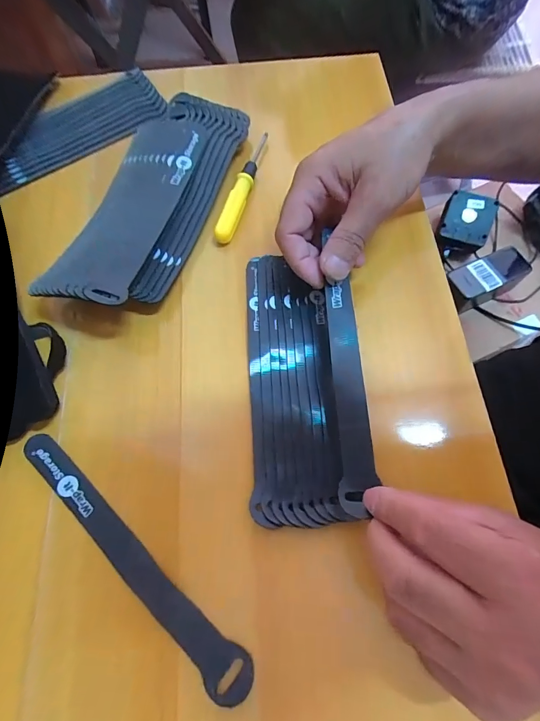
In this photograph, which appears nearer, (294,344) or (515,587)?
(515,587)

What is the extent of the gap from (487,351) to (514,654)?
1.664 feet

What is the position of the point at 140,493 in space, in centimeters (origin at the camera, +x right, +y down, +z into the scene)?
(-8.5, 8.8, 24.3)

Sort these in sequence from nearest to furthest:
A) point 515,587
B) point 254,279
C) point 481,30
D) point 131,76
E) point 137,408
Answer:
1. point 515,587
2. point 137,408
3. point 254,279
4. point 131,76
5. point 481,30

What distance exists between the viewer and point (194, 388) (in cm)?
26.7

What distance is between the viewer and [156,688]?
0.199 meters

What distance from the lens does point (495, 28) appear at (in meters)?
0.584

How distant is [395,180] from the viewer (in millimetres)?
237

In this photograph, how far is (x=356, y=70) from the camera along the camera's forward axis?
1.976 feet

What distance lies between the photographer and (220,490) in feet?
0.799

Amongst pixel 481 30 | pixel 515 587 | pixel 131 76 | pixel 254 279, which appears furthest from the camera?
pixel 481 30

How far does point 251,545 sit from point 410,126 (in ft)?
0.922

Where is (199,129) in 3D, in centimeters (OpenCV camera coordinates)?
(-6.3, -20.6, 32.8)

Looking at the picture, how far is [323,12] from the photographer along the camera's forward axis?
1.786 feet

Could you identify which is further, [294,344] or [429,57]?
[429,57]

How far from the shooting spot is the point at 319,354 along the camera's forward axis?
0.883ft

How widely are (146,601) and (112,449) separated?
0.316 ft

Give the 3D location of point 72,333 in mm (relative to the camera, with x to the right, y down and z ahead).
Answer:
(-154, -21, 286)

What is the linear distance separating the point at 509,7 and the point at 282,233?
25.46 inches

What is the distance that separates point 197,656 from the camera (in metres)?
0.208

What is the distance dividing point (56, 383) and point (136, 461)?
8.6cm

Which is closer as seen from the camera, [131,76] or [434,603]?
[434,603]

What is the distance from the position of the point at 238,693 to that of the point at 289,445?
0.442 feet
